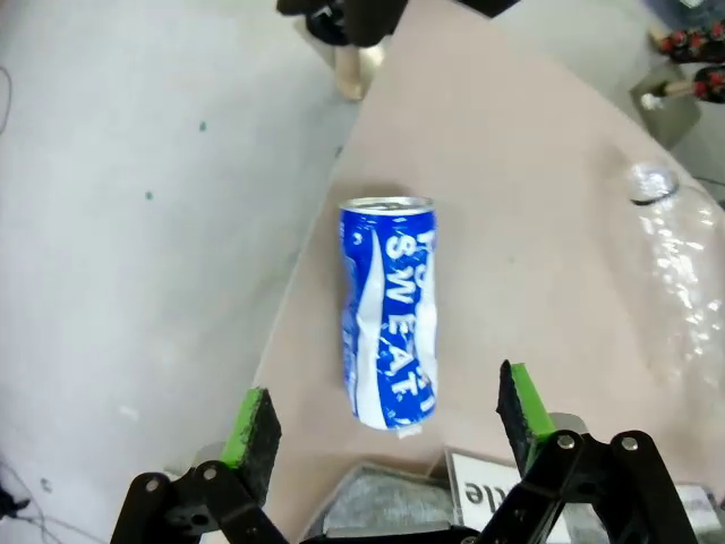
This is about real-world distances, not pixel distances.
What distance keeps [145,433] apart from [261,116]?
1.05 metres

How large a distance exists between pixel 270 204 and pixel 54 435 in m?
1.16

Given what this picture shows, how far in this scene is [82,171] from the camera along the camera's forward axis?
3.145 feet

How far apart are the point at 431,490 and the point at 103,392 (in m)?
1.24

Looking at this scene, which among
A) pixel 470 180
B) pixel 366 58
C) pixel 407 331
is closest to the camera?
pixel 407 331

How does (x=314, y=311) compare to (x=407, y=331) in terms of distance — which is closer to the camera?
(x=407, y=331)

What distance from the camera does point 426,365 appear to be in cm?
23.5

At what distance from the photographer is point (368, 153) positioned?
0.24 metres

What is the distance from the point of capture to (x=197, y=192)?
1.03m

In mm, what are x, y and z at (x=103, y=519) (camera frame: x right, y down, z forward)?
(-1041, 967, 1210)

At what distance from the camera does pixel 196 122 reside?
987mm

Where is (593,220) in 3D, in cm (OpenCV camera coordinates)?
(17.1, -4.3, 27.0)

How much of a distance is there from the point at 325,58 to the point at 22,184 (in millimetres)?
998

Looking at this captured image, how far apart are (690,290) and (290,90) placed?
1028mm

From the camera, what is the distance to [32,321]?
1.02 metres

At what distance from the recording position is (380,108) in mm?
234

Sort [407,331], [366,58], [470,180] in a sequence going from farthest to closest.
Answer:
[366,58]
[470,180]
[407,331]

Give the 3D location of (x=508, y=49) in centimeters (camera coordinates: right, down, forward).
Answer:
(9.8, -15.5, 23.6)

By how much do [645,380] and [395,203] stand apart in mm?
294

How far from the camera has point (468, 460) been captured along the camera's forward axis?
0.963 ft

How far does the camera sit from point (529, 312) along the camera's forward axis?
0.28 metres

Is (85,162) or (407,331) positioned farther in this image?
(85,162)

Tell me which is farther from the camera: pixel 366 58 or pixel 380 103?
pixel 366 58
